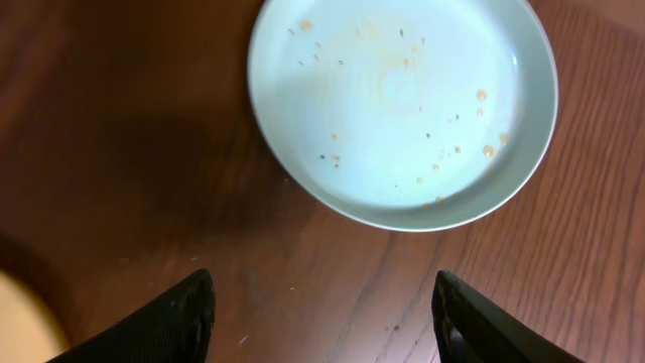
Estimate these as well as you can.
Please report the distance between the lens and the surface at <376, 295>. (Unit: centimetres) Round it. 19
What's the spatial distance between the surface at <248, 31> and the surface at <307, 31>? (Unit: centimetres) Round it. 4
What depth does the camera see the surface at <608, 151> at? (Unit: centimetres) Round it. 22
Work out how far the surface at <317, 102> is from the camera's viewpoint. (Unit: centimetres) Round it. 20
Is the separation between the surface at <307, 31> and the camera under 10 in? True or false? True
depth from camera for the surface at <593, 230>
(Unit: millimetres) 207
